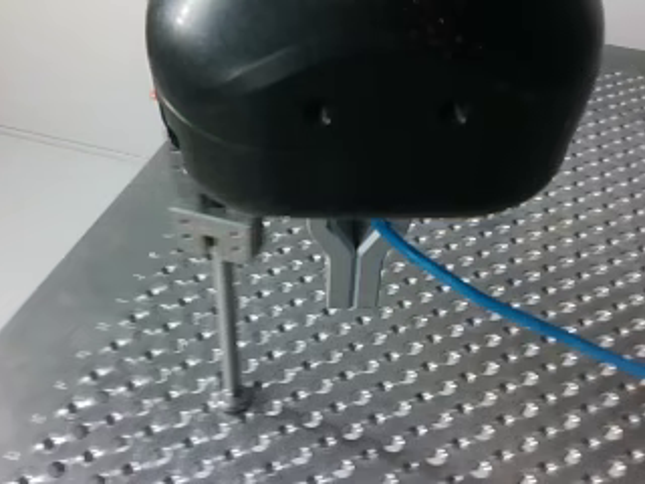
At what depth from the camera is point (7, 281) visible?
1.275m

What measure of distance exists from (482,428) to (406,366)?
49 millimetres

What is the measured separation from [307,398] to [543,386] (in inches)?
4.85

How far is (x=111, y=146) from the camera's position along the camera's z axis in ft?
5.083

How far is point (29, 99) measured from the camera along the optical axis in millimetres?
1529

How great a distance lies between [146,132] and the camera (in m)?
1.483

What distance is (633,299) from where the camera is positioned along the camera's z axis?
37.7 cm

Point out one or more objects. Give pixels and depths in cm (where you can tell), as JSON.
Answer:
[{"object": "grey clip", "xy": [220, 236], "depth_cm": 21.8}, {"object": "blue cable", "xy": [517, 317]}]

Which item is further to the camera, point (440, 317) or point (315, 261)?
point (315, 261)

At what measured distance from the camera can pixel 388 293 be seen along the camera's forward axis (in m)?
0.363

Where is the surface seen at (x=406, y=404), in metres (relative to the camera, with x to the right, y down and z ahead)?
(0.042, 0.081, 0.306)

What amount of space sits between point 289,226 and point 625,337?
0.689ft

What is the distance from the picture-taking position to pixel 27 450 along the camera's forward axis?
0.274 m

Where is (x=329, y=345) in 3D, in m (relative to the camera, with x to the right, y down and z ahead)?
(0.004, 0.056, 0.331)

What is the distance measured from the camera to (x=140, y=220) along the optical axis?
1.303 ft

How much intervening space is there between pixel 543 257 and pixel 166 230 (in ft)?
0.794

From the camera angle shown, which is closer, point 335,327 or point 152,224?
point 335,327

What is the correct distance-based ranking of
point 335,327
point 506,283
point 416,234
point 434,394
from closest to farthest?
point 434,394, point 335,327, point 506,283, point 416,234
